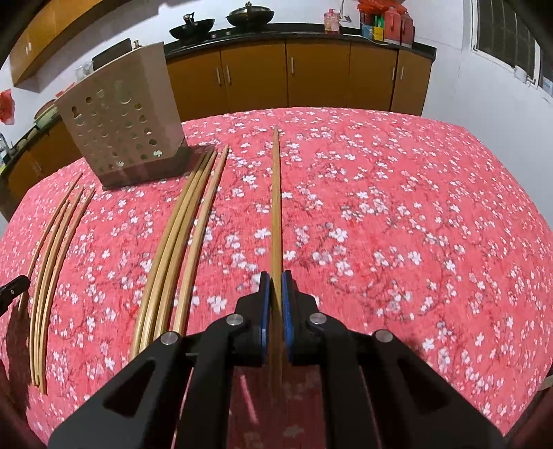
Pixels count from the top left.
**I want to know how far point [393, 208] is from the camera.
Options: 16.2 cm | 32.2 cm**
16.2 cm

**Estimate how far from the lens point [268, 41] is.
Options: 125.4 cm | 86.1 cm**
86.1 cm

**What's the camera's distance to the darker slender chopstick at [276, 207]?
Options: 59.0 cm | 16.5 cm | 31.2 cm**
16.5 cm

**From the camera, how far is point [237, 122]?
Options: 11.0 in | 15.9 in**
11.0 in

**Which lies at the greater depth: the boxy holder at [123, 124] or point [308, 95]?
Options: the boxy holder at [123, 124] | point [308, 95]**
point [308, 95]

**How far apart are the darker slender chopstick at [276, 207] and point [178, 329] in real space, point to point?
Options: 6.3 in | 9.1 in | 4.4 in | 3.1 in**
4.4 in

